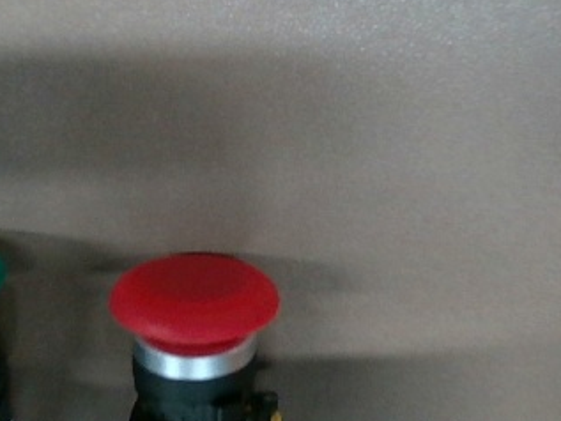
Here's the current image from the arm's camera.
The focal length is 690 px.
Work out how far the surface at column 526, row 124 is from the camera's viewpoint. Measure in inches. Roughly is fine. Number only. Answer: 7
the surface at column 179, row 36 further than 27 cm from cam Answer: no
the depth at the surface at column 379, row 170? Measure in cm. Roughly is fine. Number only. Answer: 17
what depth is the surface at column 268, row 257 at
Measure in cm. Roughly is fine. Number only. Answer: 18
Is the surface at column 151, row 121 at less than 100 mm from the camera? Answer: no
